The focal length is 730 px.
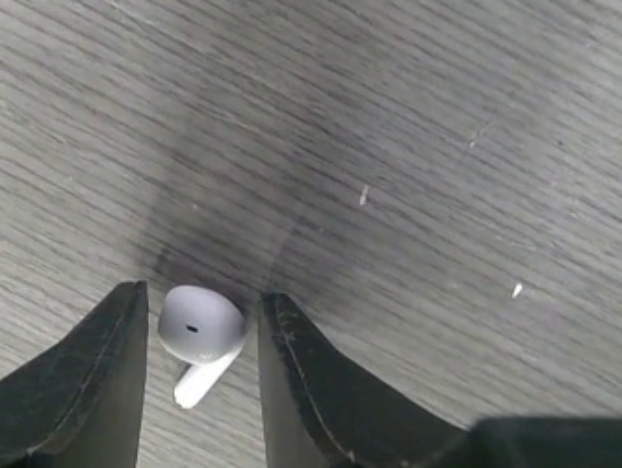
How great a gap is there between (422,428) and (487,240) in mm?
64

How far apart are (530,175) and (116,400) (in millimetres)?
81

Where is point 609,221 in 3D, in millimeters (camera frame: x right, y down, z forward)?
(52, -2, 136)

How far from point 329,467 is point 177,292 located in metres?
0.087

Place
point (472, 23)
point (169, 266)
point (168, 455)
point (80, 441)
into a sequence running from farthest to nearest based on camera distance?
point (168, 455) → point (169, 266) → point (472, 23) → point (80, 441)

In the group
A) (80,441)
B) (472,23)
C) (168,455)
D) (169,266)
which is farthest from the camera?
(168,455)

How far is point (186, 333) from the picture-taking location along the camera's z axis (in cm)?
14.2

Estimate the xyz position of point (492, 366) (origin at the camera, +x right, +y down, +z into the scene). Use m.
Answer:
(0.036, 0.027, 0.152)

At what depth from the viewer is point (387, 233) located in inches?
5.56

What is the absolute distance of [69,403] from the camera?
0.278 ft

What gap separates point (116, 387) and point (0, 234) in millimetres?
64

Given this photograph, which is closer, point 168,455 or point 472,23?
point 472,23

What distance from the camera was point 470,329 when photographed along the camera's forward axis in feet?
0.488

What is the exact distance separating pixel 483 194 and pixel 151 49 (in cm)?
6.6

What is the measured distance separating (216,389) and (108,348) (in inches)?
2.30

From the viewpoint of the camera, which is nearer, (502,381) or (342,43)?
(342,43)

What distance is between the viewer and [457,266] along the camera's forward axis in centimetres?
14.3

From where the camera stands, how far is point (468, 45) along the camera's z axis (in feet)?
0.409

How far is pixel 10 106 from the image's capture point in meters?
0.136

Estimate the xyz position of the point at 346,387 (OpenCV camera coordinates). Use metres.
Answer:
(0.004, 0.020, 0.095)

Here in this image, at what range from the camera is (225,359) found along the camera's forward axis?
6.02 inches

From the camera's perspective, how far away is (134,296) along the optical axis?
0.454 ft

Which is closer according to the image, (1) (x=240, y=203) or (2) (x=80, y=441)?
(2) (x=80, y=441)
